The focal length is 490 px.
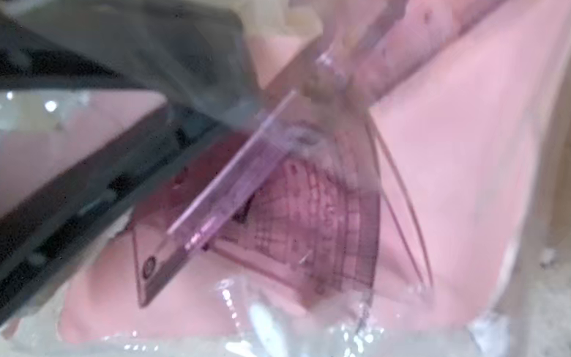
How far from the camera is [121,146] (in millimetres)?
94

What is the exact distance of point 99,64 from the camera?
3.29 inches

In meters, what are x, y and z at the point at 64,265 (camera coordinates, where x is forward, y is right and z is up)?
(0.101, -0.038, -0.015)

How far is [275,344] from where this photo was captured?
12.1cm

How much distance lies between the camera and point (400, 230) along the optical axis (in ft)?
0.283

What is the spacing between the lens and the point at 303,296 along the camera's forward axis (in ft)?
0.306

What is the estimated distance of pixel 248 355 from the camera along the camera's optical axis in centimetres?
12.8

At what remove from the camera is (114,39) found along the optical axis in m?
0.082

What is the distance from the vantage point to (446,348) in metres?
0.092

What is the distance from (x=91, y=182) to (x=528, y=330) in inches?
3.15

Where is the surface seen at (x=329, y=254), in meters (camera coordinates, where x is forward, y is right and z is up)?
(0.092, 0.009, -0.013)

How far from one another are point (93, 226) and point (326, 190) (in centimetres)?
4.1

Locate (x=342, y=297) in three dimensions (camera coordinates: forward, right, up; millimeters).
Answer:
(92, 11, -21)

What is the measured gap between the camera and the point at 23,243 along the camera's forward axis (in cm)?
9.6
